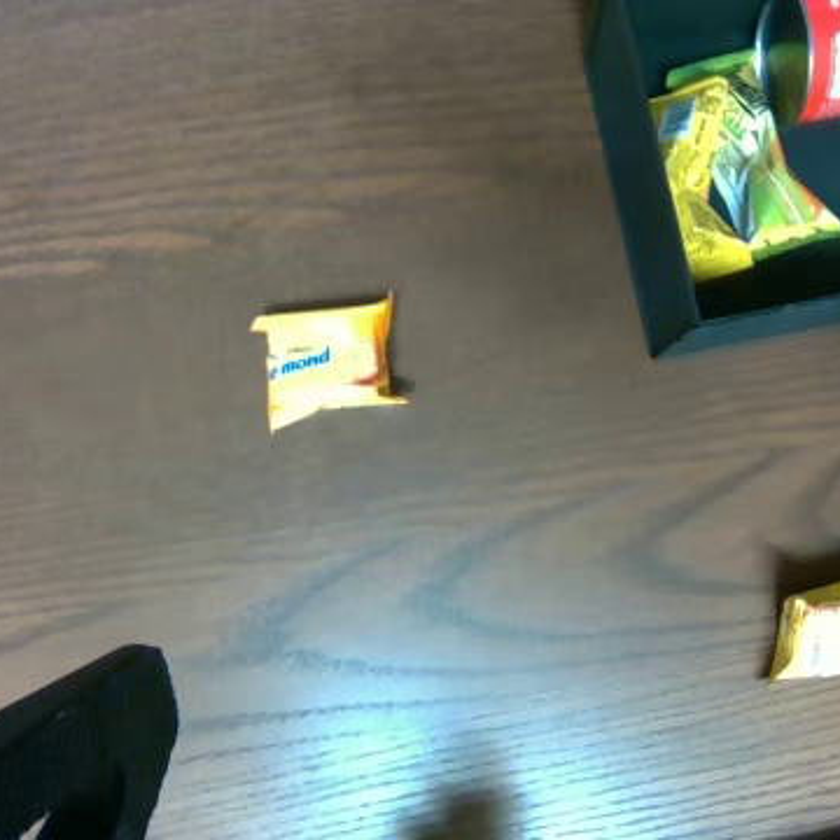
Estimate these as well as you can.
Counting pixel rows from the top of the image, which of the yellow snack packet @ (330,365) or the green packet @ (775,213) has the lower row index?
the green packet
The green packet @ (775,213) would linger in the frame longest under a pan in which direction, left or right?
right
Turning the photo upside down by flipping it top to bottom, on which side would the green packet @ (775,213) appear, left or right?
right
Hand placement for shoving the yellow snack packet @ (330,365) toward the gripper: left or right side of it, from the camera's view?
left
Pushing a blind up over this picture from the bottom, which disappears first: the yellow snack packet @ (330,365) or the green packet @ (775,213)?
the yellow snack packet
